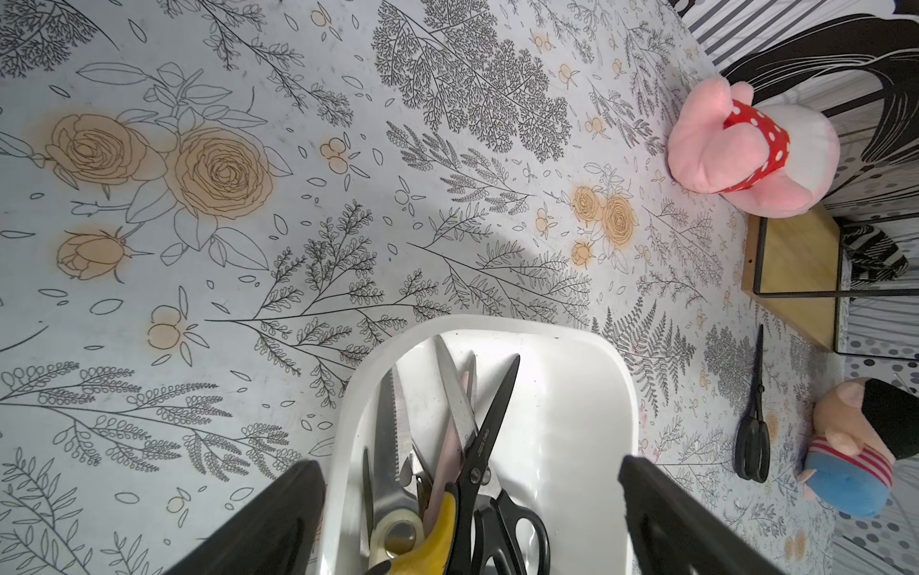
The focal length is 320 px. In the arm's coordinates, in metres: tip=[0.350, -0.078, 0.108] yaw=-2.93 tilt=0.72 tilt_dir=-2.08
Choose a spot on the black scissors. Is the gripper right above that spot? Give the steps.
Black scissors: at (485, 432)
Spot straight below the gripper: (382, 400)
Error right in the picture ≈ 0.058 m
Error up in the picture ≈ -0.023 m
Picture right, in the arm's axes = (cos(yaw), sin(yaw)) = (cos(-2.93), sin(-2.93)) = (-0.978, -0.210)
Picture up, in the arm's axes = (-sin(yaw), cos(yaw)) = (0.210, -0.978)
Move = error right * picture right + error up * picture up = 0.058 * (-0.978, -0.210) + (-0.023) * (0.210, -0.978) = (-0.062, 0.010) m
New position = tip + move = (0.350, -0.078) + (-0.062, 0.010) = (0.288, -0.068) m
Distance to move = sqrt((-0.062)^2 + 0.010^2) = 0.063 m
Lined up (within 0.02 m)? 0.063 >= 0.02, so no
